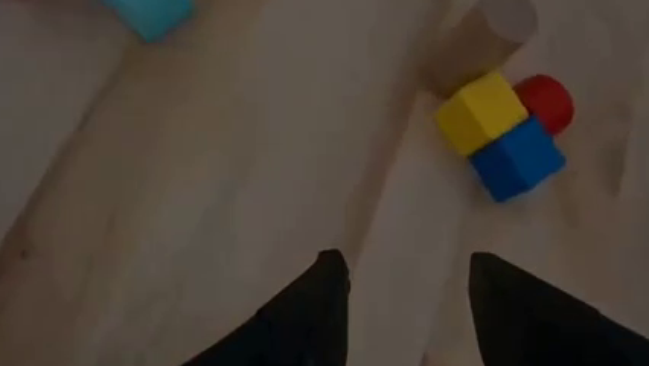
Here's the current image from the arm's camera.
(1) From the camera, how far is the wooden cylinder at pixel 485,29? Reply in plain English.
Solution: About 223 millimeters from the camera.
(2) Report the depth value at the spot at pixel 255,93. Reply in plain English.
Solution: Estimated at 251 millimeters.
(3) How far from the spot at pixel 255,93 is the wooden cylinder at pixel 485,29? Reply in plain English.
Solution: About 115 millimeters apart.
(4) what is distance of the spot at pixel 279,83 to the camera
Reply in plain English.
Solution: The camera is 255 millimeters from the spot at pixel 279,83.
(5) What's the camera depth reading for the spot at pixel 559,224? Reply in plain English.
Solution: Roughly 270 millimeters from the viewpoint.
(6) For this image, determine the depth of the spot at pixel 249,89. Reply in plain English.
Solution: About 251 millimeters.
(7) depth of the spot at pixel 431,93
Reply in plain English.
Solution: Approximately 274 millimeters.
